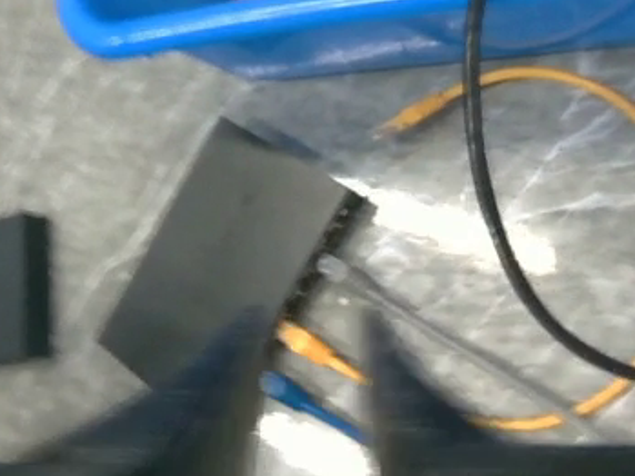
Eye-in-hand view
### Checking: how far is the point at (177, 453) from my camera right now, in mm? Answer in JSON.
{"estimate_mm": 76}

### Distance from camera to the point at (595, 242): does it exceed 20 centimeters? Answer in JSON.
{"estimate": true}

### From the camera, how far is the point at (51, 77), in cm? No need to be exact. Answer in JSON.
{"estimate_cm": 53}

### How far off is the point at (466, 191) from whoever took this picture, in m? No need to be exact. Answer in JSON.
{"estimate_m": 0.38}

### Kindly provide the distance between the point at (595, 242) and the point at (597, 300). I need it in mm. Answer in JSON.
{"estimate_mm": 29}

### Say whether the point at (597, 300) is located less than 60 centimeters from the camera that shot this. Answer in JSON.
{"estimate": true}

